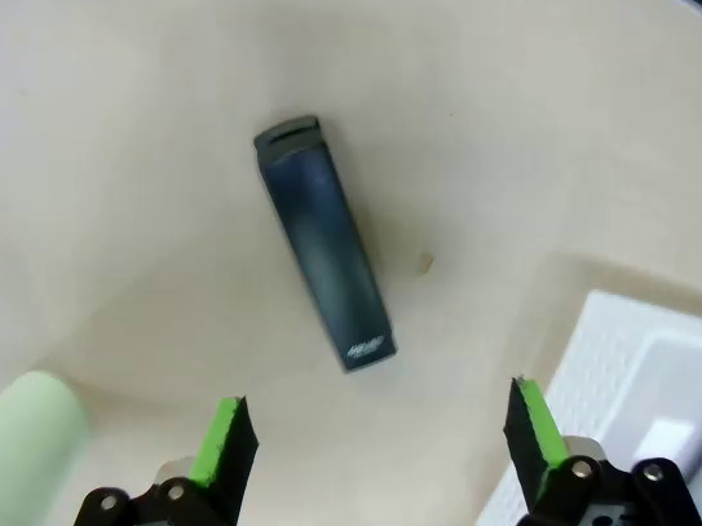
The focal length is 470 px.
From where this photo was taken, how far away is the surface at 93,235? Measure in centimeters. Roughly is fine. 24 cm
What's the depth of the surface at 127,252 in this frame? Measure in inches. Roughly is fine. 10 in
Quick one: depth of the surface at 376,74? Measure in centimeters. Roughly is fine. 22 cm
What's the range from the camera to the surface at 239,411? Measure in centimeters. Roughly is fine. 13 cm
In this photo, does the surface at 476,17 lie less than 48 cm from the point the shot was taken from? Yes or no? Yes
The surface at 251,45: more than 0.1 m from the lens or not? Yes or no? Yes
